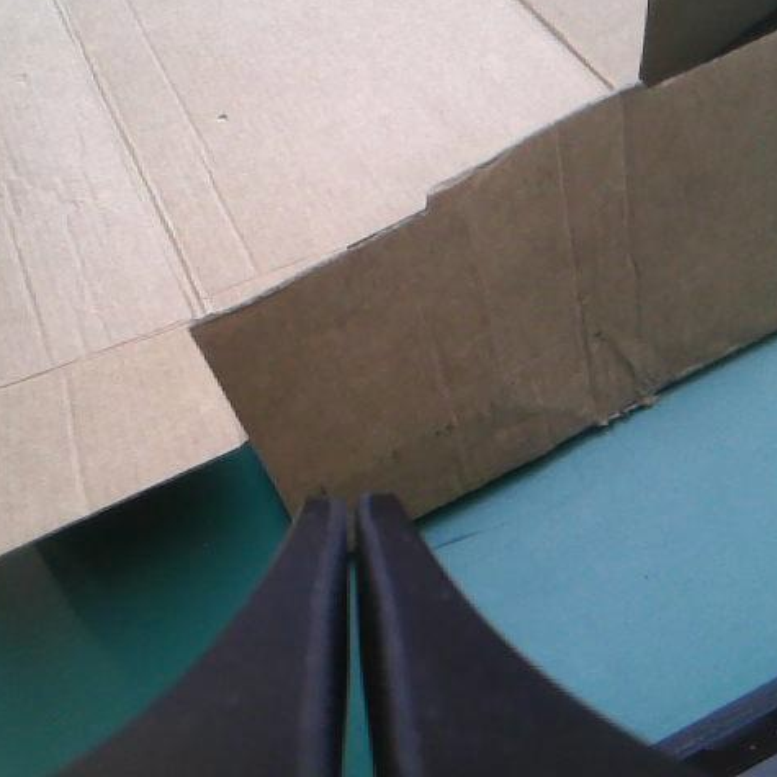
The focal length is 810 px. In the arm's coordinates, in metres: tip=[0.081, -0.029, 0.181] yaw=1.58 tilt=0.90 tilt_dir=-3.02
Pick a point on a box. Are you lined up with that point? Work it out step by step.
Box: at (363, 273)
Where the gripper would land, going straight down: (410, 673)
Offset right in the picture ≈ 0.001 m
Offset up in the picture ≈ 0.072 m
Picture right, in the arm's axes = (cos(yaw), sin(yaw)) = (cos(1.58), sin(1.58)) = (-0.009, 1.000)
Picture up, in the arm's axes = (-sin(yaw), cos(yaw)) = (-1.000, -0.009)
Move = offset right × picture right + offset up × picture up = 0.001 × (-0.009, 1.000) + 0.072 × (-1.000, -0.009) = (-0.072, 0.000) m
Target = tip + move = (0.081, -0.029) + (-0.072, 0.000) = (0.009, -0.029) m
Distance to move = √((-0.072)² + 0.000²) = 0.072 m
Lined up (within 0.02 m)? 0.072 ≥ 0.02, so no
